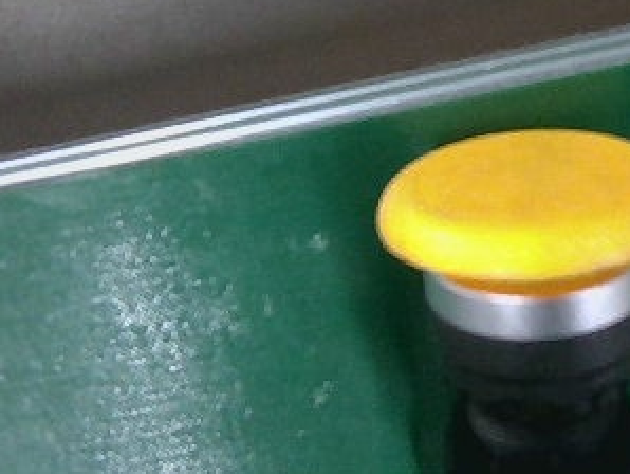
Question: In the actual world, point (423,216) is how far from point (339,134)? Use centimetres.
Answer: 2.3 centimetres

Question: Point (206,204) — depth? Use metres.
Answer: 0.149 metres

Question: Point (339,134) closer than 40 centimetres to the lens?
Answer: yes

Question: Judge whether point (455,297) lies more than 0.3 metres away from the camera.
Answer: no

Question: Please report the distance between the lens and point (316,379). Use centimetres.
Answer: 15.6 centimetres

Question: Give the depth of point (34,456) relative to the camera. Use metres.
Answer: 0.166 metres

